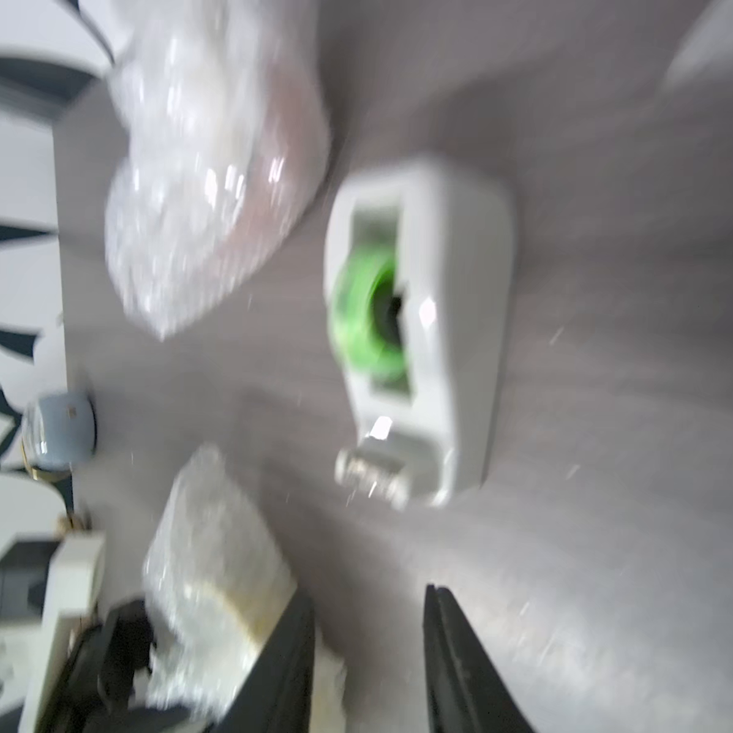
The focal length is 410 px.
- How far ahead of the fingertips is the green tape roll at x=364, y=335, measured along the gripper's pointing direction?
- 6.9 centimetres
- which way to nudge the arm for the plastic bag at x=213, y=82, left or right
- Left
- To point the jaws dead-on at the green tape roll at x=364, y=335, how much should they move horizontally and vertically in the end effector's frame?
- 0.8 centimetres left and 3.5 centimetres up
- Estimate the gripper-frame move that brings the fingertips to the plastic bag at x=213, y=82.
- 7.0 centimetres left, 11.0 centimetres up and 13.2 centimetres forward
